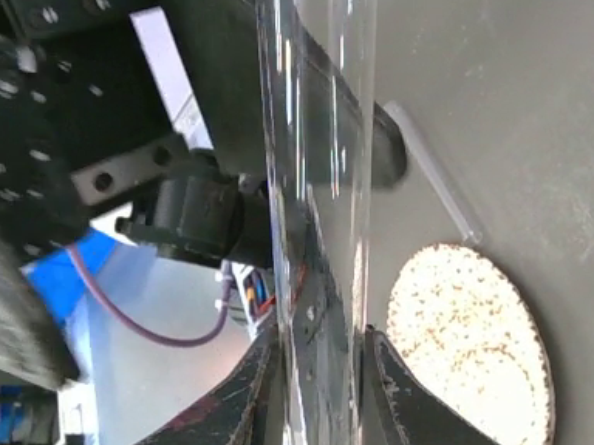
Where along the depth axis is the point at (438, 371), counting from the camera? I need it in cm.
39 centimeters
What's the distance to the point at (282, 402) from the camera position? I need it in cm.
9 centimeters
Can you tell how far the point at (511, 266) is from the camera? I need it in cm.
37 centimeters
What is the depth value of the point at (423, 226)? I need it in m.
0.44 meters
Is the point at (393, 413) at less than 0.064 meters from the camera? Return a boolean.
false
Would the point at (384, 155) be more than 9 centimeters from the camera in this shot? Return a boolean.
true
